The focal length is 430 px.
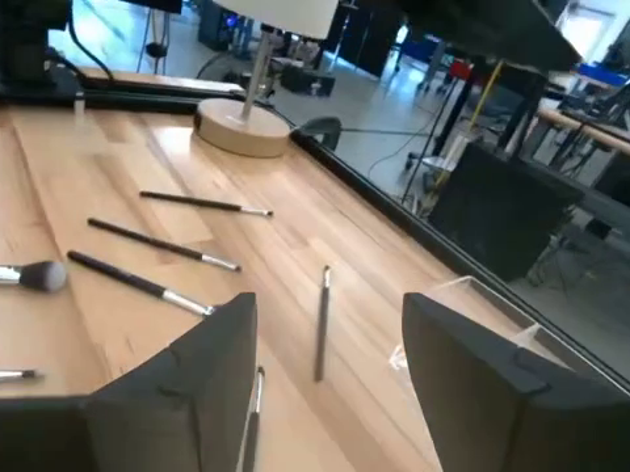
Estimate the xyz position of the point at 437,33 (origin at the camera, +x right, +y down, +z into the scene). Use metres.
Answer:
(0.066, -0.109, 0.232)

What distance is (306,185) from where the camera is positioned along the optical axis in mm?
579

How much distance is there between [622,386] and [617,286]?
2.957 meters

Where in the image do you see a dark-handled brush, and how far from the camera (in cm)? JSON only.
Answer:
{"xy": [323, 321], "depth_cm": 35.8}

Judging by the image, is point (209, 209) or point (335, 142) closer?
point (209, 209)

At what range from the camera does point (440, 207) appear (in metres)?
2.602

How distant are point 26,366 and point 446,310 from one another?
25.5cm

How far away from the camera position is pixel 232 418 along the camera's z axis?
0.256ft

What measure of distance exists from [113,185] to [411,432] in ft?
1.173

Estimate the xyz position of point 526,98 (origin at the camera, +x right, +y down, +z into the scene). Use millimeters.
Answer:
(1319, -855, 2715)

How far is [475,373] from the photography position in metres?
0.073

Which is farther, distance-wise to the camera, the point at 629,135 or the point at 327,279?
the point at 629,135

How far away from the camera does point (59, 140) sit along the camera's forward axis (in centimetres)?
46.6

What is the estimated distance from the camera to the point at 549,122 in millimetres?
2508

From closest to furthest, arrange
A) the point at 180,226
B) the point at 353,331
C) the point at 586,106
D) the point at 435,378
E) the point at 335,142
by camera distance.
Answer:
the point at 435,378, the point at 353,331, the point at 180,226, the point at 335,142, the point at 586,106

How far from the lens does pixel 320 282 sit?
1.334 ft

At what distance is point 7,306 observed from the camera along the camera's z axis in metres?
0.269

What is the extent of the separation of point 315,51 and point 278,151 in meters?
4.761
